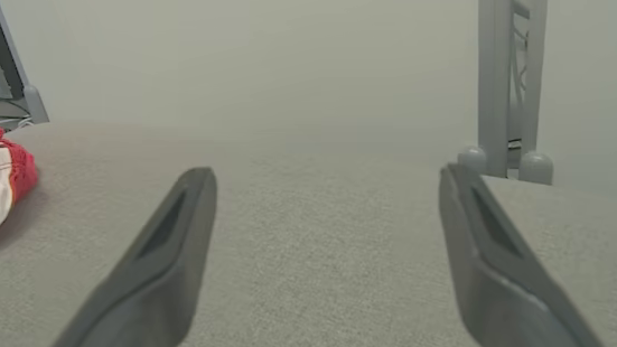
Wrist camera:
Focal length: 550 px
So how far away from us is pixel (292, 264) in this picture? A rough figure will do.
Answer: 33 centimeters
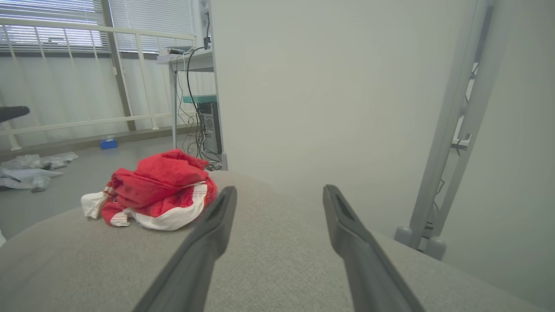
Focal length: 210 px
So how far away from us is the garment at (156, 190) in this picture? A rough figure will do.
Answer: 32 centimeters
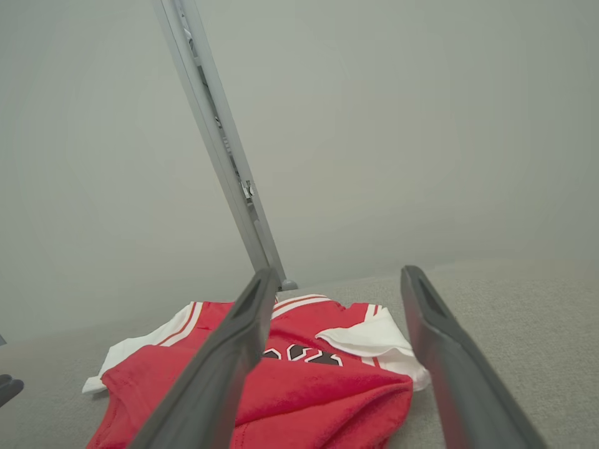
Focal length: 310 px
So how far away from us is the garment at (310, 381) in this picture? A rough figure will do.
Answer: 21 centimeters
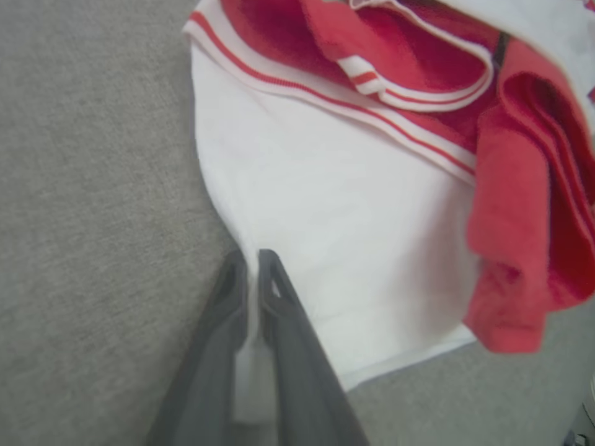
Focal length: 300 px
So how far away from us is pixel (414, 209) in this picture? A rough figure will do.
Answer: 13 centimeters
